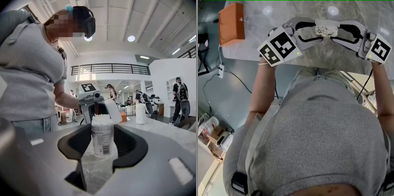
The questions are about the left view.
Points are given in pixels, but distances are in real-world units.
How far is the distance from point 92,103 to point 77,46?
20.235 feet

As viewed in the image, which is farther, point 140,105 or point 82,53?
point 82,53

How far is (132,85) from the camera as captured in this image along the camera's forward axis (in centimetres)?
474.9

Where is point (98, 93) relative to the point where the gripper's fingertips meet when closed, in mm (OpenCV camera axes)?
(1, -65, 119)

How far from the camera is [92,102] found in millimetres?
223

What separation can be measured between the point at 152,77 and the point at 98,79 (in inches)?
158.73

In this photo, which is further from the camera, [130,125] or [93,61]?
[93,61]

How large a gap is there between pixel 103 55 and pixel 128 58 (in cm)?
199.7

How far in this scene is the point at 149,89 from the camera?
4.92 meters

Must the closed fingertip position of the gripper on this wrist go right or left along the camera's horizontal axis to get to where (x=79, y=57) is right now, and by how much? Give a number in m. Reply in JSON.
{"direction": "left", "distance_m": 1.569}

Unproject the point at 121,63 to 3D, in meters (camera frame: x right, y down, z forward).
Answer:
(1.721, -2.562, 3.673)

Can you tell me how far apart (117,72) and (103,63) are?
1.19 meters

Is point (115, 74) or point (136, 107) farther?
point (115, 74)

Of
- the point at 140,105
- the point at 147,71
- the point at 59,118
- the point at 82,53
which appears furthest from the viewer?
the point at 82,53

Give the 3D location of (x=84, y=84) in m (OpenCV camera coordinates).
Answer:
(-0.064, -0.062, 0.264)

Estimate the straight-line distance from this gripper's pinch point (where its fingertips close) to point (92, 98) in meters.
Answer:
0.13

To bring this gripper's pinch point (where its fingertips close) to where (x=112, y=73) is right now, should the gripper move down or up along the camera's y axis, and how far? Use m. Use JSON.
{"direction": "up", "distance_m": 1.693}

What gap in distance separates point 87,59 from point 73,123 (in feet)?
14.71

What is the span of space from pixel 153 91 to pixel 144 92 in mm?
868

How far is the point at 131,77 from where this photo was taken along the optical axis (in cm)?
344.5

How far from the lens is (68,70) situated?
3.77 m

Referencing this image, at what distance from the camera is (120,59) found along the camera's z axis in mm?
3732

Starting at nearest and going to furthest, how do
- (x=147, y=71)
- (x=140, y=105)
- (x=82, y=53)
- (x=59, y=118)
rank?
(x=140, y=105) → (x=59, y=118) → (x=147, y=71) → (x=82, y=53)

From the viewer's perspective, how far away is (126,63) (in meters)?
3.67

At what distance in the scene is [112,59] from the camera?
12.451ft

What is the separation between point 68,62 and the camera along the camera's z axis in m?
3.65

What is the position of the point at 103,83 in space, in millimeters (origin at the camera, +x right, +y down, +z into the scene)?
(482, -1185, 4627)
